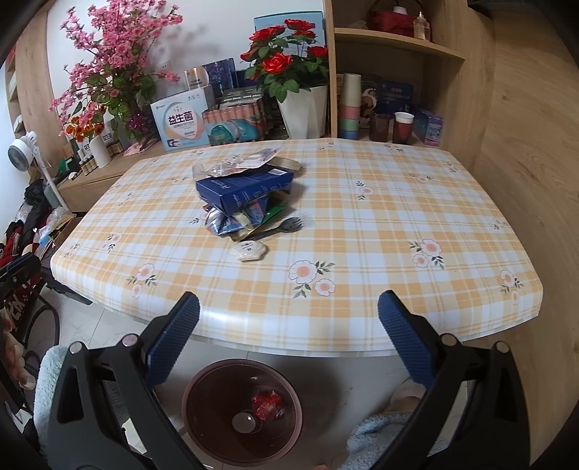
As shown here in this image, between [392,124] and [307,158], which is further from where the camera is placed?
[392,124]

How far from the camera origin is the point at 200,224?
0.397 meters

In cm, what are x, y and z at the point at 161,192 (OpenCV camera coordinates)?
(-33.5, -10.5, 50.9)

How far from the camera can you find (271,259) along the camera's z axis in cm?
32.5

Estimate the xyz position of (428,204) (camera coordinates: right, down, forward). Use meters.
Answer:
(0.281, -0.056, 0.388)

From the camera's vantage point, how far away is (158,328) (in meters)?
0.070

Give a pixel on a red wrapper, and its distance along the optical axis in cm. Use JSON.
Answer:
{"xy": [266, 404], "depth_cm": 51.0}

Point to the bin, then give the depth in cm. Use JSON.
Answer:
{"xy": [203, 379], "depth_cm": 39.3}

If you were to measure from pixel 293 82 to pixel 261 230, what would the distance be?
1.361 ft

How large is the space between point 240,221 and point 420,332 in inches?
12.25

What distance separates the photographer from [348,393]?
1.770 feet

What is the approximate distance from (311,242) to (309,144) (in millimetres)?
384

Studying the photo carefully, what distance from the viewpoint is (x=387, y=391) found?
522mm

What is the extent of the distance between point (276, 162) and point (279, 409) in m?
0.668

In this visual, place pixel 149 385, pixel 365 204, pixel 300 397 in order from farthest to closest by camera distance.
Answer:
1. pixel 300 397
2. pixel 365 204
3. pixel 149 385

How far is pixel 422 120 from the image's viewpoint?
25.42 inches

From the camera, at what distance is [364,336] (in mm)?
235

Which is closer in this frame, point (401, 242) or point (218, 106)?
point (401, 242)

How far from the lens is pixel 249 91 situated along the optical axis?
0.717 metres
